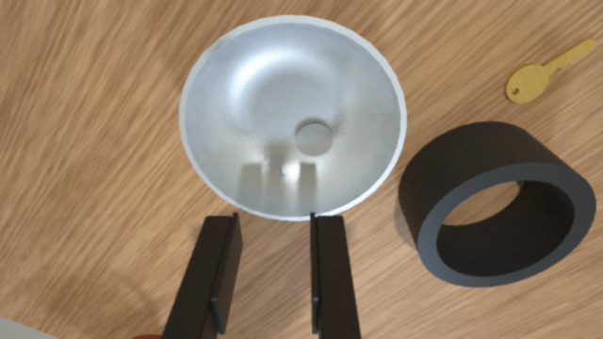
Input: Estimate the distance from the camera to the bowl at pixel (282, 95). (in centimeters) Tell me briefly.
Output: Around 19.6 cm.
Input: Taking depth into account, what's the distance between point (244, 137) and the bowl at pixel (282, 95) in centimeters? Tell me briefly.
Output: 3.6 cm or so.
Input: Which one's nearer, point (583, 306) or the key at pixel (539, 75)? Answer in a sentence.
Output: The key at pixel (539, 75) is in front.
